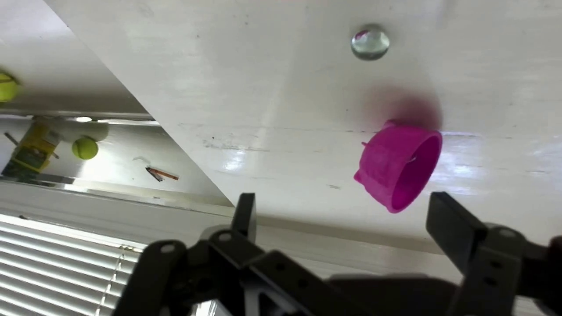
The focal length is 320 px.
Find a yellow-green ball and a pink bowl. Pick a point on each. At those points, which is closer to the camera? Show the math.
Yellow-green ball: at (84, 146), depth ≈ 86.1 cm
Pink bowl: at (402, 148), depth ≈ 19.0 cm
Depths: 19.0 < 86.1
Answer: pink bowl
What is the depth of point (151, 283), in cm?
9.0
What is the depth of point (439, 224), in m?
0.148
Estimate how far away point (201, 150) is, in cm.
33.2
